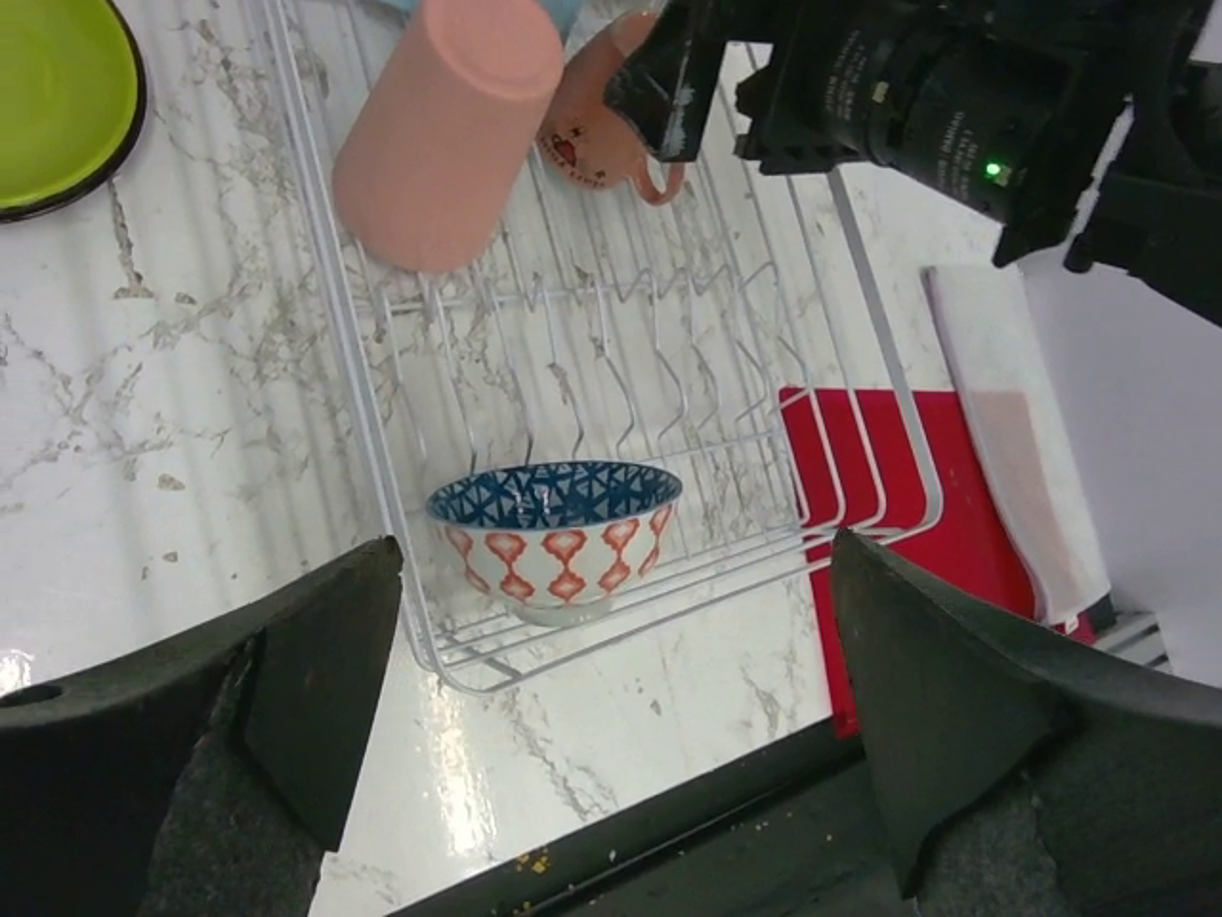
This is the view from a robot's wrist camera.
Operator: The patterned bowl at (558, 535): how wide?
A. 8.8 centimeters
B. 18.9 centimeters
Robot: A
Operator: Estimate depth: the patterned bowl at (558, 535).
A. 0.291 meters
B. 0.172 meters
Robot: A
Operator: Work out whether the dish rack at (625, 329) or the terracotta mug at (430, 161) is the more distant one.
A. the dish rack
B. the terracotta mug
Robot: A
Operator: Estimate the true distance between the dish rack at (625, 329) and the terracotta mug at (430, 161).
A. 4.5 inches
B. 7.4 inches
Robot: B
